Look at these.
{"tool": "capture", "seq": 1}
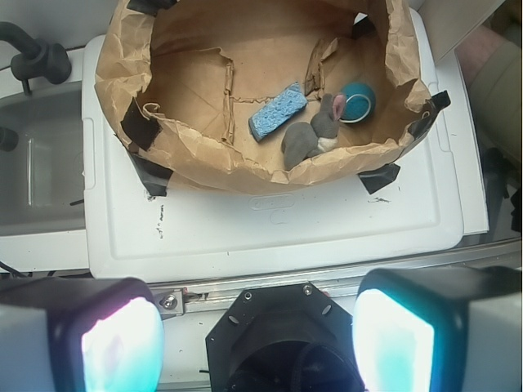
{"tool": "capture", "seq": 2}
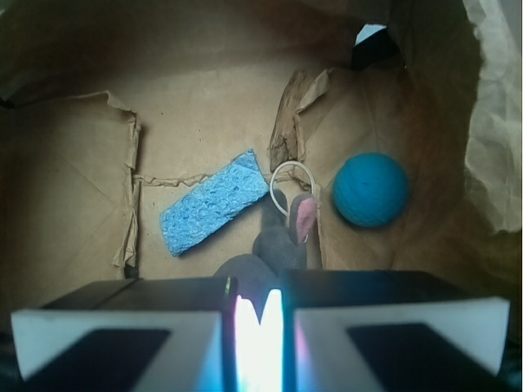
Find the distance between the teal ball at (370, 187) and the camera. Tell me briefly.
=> 5.5 in, roughly.
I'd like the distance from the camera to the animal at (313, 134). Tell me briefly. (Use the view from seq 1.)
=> It's 10.1 in away.
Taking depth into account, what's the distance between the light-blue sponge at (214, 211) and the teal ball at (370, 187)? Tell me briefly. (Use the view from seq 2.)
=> It's about 3.4 in.
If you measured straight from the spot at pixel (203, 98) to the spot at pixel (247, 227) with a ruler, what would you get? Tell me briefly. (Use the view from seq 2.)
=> Roughly 3.6 in.
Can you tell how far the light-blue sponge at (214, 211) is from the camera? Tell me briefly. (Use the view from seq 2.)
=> Estimated at 6.0 in.
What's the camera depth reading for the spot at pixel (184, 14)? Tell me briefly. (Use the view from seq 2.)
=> 6.1 in.
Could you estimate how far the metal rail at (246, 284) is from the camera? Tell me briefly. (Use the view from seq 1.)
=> Looks like 11.3 in.
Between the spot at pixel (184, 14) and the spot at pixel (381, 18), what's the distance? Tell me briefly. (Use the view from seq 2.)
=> 4.3 in
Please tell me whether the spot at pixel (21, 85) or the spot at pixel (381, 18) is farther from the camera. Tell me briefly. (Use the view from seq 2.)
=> That would be the spot at pixel (21, 85).
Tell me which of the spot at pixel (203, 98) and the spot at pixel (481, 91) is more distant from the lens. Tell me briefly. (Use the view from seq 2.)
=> The spot at pixel (203, 98) is the more distant one.
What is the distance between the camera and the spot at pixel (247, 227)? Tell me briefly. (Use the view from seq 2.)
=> About 6.6 in.
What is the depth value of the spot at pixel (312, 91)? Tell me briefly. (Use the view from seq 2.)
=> Looks like 6.1 in.
